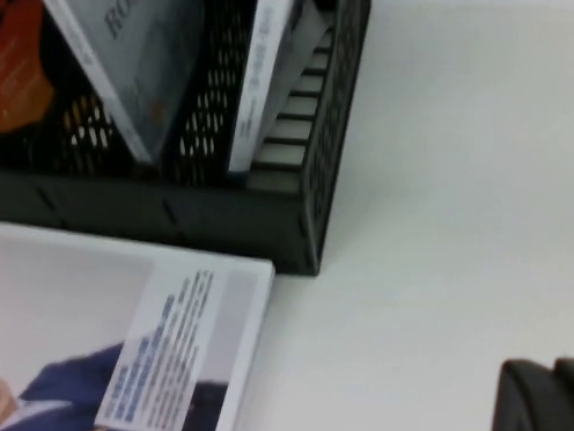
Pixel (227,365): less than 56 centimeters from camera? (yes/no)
yes
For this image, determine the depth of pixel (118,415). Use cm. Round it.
40
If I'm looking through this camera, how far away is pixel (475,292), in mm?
443
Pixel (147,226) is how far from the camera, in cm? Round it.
45
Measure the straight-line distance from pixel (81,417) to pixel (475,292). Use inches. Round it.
10
